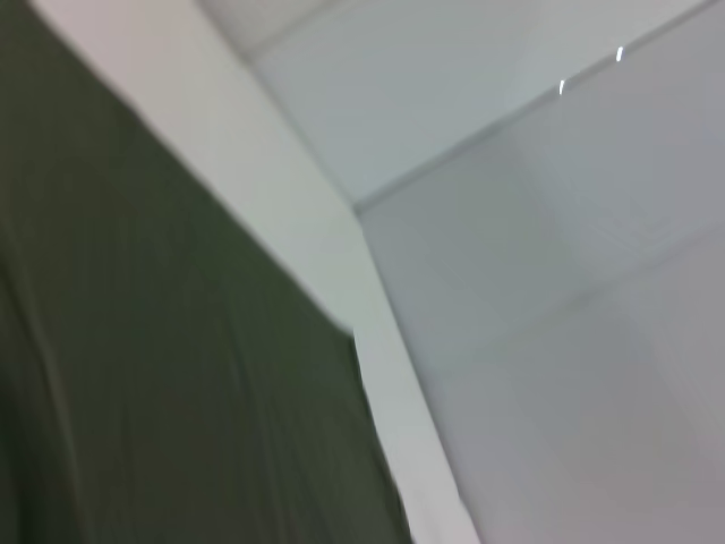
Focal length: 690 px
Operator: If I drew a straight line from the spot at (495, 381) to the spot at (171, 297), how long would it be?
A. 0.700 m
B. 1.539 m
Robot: A
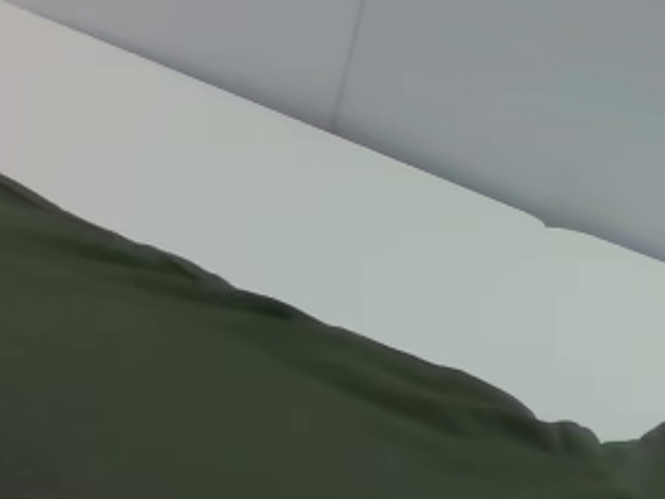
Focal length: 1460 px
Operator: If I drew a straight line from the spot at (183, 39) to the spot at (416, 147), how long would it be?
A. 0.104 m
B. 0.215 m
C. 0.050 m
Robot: B
